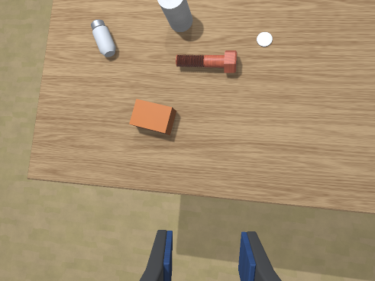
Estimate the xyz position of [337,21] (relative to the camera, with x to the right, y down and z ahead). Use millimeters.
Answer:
(184, -147, 356)

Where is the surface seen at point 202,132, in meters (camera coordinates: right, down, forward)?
(0.020, -0.010, 0.374)

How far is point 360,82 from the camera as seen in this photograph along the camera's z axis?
345mm

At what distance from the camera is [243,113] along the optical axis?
36.7cm

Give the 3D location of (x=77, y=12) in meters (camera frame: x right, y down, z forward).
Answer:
(-0.158, -0.184, 0.423)

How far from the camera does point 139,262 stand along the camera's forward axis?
1.21 metres

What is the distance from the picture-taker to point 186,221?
119.1cm

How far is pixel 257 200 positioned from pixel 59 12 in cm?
38.1

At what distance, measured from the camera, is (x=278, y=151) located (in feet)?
1.17

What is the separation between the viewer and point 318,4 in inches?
14.22

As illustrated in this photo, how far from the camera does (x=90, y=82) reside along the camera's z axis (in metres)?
0.41

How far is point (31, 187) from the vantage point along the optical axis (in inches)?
52.29

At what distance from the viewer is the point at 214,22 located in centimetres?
38.4

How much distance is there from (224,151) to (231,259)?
2.962 feet
